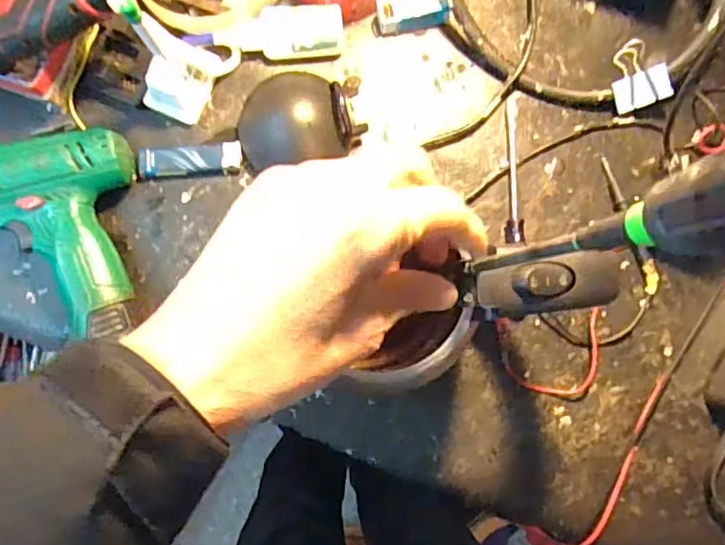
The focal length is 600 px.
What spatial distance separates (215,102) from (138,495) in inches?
15.05

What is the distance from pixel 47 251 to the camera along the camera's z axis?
449 millimetres

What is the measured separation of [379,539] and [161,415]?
2.633 feet

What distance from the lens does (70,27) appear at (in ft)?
1.362

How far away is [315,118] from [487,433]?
0.290 meters

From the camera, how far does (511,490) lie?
503mm

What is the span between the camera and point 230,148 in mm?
486

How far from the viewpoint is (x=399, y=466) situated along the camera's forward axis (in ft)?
1.619

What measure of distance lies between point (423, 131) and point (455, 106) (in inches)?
1.35

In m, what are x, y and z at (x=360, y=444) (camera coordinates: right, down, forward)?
(-0.001, 0.143, 0.500)

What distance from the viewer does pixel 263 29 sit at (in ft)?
1.593

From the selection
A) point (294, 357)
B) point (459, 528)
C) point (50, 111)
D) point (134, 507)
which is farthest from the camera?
point (459, 528)

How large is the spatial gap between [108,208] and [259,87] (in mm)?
160

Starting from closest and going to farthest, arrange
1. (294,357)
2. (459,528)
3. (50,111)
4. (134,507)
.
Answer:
(134,507), (294,357), (50,111), (459,528)

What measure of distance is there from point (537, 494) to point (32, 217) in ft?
1.502

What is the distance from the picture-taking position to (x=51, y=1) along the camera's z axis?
1.319 feet

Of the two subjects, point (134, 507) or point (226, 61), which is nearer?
point (134, 507)

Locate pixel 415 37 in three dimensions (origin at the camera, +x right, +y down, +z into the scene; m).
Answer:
(0.045, -0.199, 0.513)

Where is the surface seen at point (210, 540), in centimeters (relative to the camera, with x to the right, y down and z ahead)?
(-31.9, 56.3, 126.6)

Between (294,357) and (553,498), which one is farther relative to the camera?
(553,498)

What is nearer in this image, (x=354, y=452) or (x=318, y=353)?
(x=318, y=353)

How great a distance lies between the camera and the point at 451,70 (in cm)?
51.4

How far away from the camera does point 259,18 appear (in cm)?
48.0
